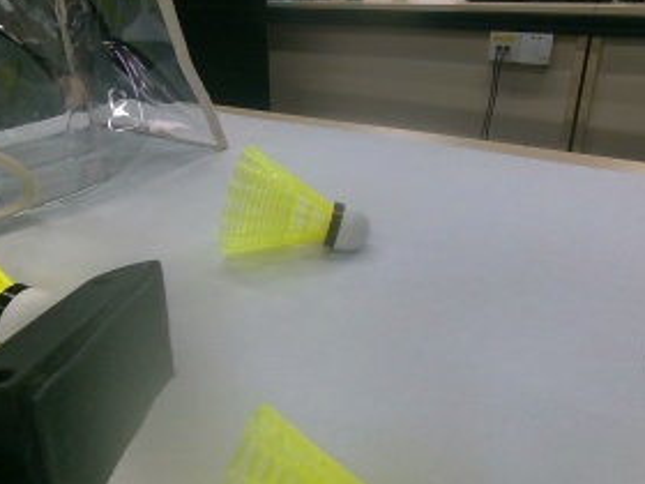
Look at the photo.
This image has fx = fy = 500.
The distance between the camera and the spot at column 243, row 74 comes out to 1549 millimetres.
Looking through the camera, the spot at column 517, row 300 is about 237 millimetres away.
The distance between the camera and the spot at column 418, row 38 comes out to 1524 millimetres.
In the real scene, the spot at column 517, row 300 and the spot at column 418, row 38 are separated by 1460 millimetres, point to point.
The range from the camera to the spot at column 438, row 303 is 239 millimetres.
